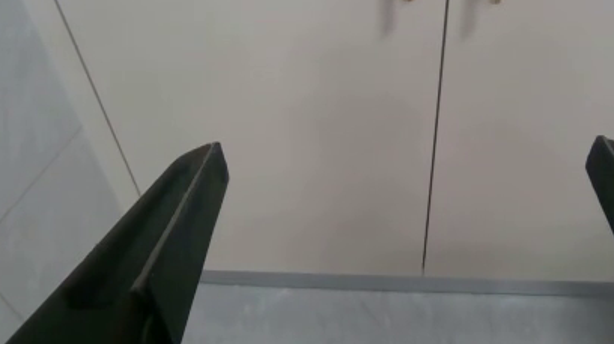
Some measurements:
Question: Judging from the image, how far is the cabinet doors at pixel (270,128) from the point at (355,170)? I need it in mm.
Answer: 122 millimeters.

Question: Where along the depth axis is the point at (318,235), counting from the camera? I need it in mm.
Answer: 722 millimeters.

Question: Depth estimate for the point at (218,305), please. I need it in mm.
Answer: 885 millimeters.

